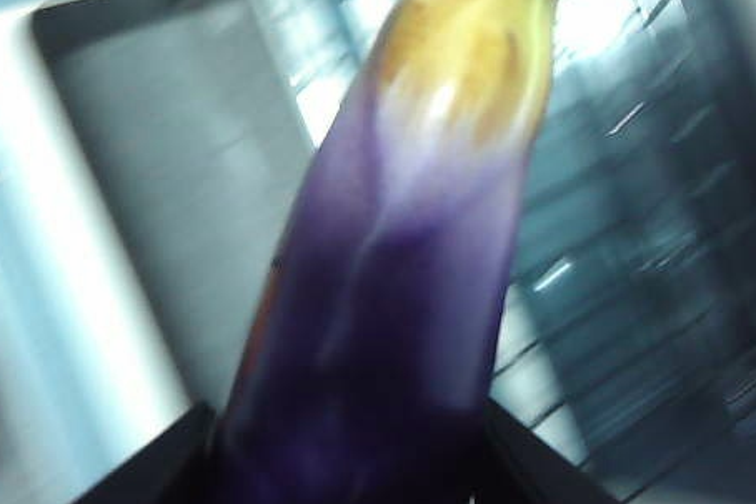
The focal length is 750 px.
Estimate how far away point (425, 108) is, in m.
0.090
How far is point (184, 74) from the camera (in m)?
0.306
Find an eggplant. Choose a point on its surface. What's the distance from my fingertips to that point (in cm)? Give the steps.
Where the fingertips would meet: pixel (342, 424), depth ≈ 12.3 cm
Eggplant: pixel (350, 428), depth ≈ 8.8 cm
Ahead = object depth - fingertip depth = 8.8 - 12.3 = -3.5 cm
Right of the fingertips ≈ 0.1 cm
Down from the fingertips ≈ -0.8 cm
Total distance = √(ahead² + right² + down²) = √((-3.5)² + 0.1² + (-0.8)²) = 3.6 cm
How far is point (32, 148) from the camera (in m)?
0.279
